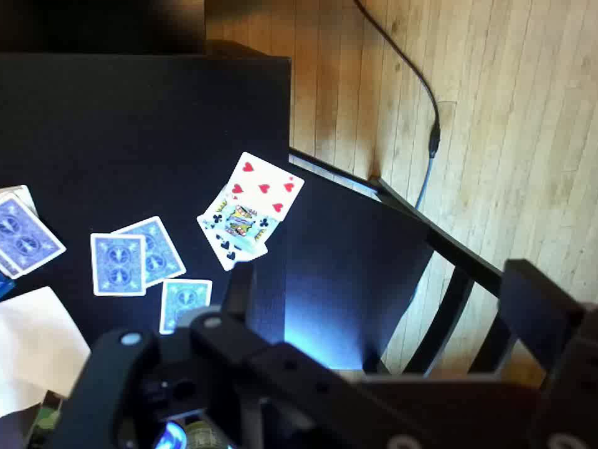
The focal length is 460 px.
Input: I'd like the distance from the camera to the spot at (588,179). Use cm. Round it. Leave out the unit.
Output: 160
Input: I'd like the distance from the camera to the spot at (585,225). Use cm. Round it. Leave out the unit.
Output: 168
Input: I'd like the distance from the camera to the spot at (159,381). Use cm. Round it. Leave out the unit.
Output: 11
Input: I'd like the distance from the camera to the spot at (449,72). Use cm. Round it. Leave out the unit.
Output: 133
